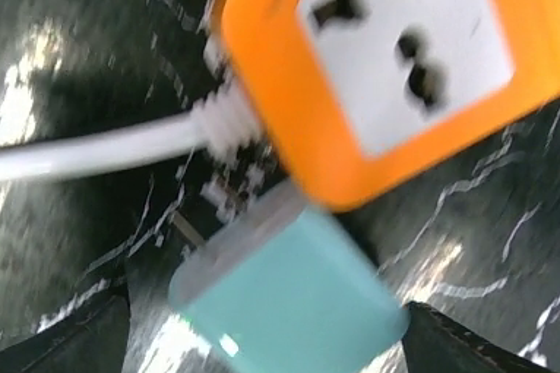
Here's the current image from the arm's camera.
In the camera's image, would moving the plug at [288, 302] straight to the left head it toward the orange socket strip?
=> No.
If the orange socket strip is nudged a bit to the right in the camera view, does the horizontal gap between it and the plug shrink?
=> No.
